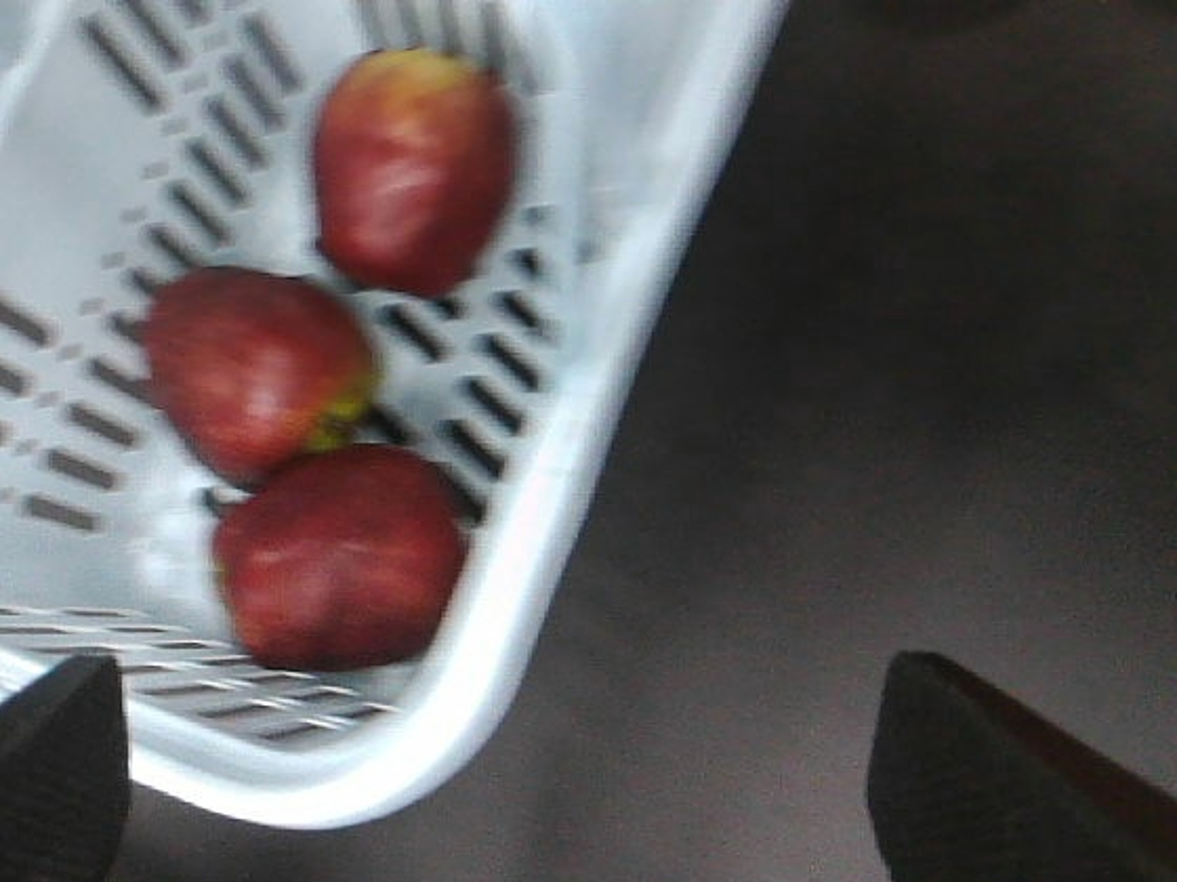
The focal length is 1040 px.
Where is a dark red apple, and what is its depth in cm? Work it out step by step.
Position in the image: (339, 561)
Edges: (219, 586), (462, 534)
Size in pixels = sqrt((462 - 219)**2 + (586 - 534)**2) = 249 px
Real size ~ 7.5 cm
Distance from the camera = focal length * real size / size in pixels = 1040 * 7.5 / 249 = 31.3 cm
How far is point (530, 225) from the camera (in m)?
0.389
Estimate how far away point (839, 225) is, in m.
0.395
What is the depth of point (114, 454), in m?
0.353
